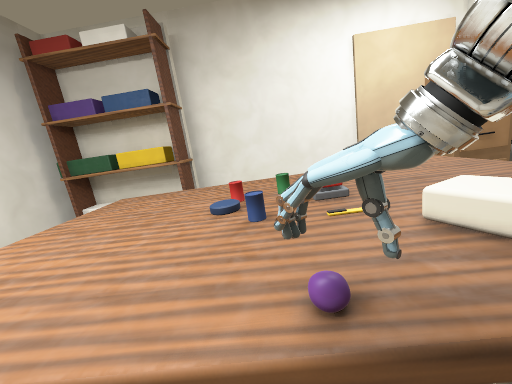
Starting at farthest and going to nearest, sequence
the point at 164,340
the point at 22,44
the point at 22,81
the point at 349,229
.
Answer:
the point at 22,81 → the point at 22,44 → the point at 349,229 → the point at 164,340

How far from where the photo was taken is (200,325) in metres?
0.340

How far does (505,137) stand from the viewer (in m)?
2.132

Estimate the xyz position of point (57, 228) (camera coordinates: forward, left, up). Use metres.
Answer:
(1.077, 0.968, -0.178)

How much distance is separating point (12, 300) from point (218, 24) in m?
3.069

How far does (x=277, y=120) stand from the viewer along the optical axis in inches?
111.28

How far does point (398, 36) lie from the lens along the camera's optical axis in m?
2.554

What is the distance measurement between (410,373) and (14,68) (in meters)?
3.749

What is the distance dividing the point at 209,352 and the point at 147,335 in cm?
11.3

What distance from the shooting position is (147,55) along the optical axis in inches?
96.20

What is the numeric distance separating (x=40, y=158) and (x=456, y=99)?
3.461 metres

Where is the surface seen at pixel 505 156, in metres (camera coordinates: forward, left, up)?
(2.190, -2.476, 0.352)

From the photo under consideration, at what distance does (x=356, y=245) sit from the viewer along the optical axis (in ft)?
1.654

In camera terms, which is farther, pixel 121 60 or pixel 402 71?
pixel 402 71

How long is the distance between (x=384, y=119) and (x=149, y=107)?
107.95 inches

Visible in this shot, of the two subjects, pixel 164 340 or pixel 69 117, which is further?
pixel 69 117

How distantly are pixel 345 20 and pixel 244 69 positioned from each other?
50.71 inches

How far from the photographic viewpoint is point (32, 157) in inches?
93.97

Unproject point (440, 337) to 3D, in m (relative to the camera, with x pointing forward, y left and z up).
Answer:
(0.267, -0.223, -0.176)

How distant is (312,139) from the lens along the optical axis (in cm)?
286.7

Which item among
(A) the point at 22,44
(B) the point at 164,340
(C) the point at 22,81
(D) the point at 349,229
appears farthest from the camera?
(C) the point at 22,81

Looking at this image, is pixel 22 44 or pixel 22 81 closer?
pixel 22 44

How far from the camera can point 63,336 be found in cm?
36.0
